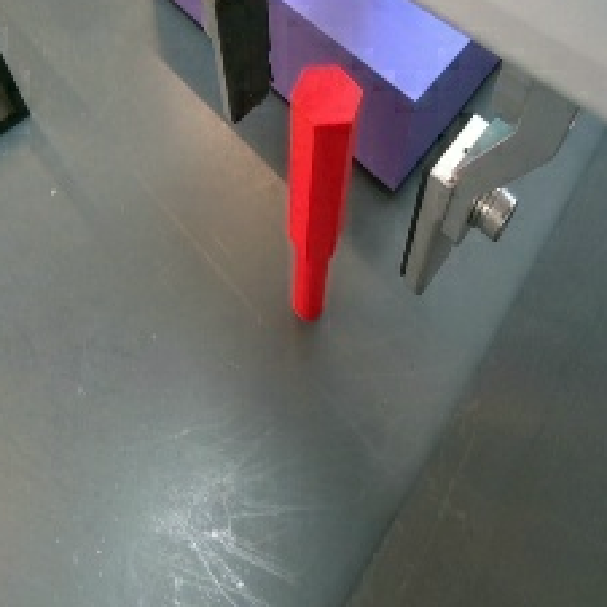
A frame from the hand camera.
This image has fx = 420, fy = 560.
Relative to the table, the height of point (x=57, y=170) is 0.000 metres.
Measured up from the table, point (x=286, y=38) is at 0.037 metres.
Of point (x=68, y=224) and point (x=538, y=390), point (x=538, y=390) is higher.
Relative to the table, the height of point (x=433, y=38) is 0.055 metres.
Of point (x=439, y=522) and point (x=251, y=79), point (x=439, y=522) is lower.
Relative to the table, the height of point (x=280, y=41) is 0.034 metres.
